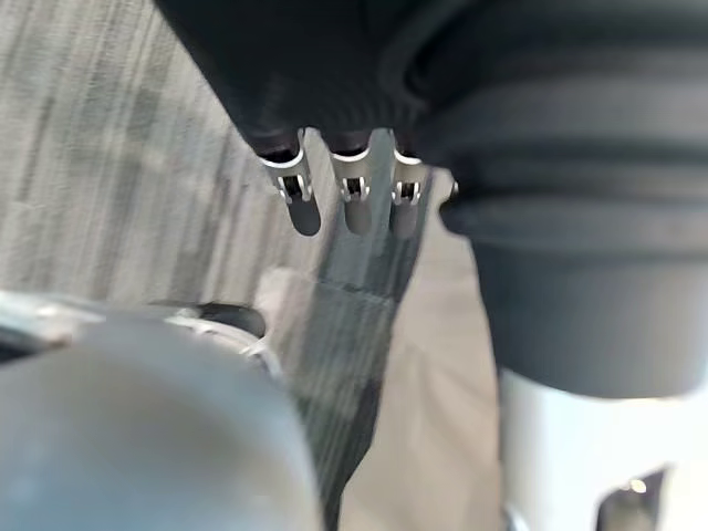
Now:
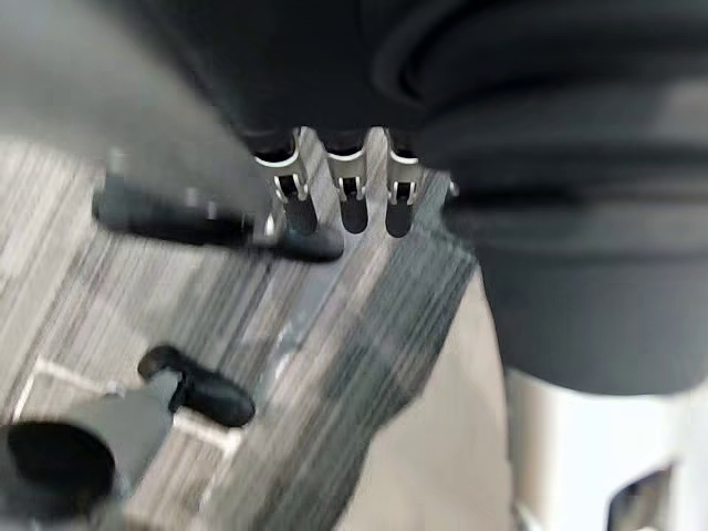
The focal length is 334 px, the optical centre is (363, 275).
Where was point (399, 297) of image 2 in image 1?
[328, 346]
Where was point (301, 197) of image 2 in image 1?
on the gripper
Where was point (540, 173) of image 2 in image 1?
on the gripper
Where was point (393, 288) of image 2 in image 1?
[321, 340]
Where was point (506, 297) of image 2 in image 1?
on the gripper
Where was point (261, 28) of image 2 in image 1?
on the gripper
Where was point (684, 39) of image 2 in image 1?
on the gripper
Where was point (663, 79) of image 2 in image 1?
on the gripper
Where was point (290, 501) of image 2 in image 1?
out of view
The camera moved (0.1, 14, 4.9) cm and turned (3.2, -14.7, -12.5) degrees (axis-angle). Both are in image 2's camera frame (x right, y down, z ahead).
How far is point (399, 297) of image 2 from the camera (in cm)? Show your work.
Match in image 1: (328, 346)
Lens distortion: small
Without the rotation = (328, 346) rotated by (-3.2, 14.7, 12.5) degrees = (397, 366)
Shift in y = 366 - 297 = 69 px
Pixels from centre = 366 - 275 = 91 px
Depth = (focal length * move down - pixels from centre * move ahead) / shift = (334 * 14 - 91 * 4.9) / 69 = (4676 - 445.9) / 69 = 4230.1 / 69 = 61.3 cm
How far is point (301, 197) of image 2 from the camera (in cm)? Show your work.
Match in image 1: it moves with the camera, so can't triangulate
Estimated depth ~ 14.7 cm
